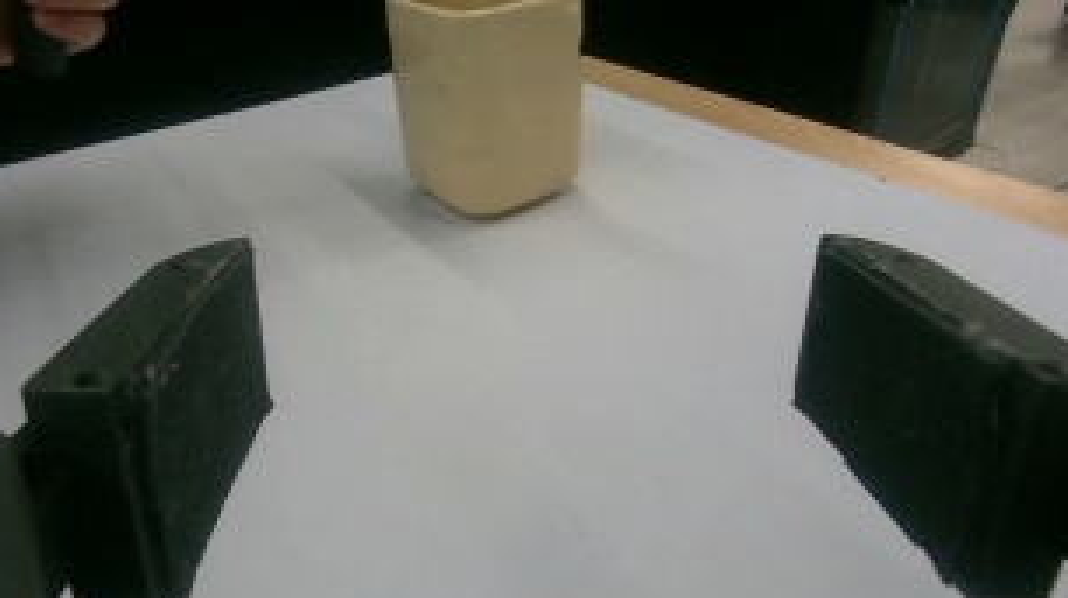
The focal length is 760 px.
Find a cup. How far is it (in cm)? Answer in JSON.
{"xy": [488, 36], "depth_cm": 35.9}
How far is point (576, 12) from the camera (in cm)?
37.7
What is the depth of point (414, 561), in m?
0.231
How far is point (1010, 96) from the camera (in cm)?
245.7
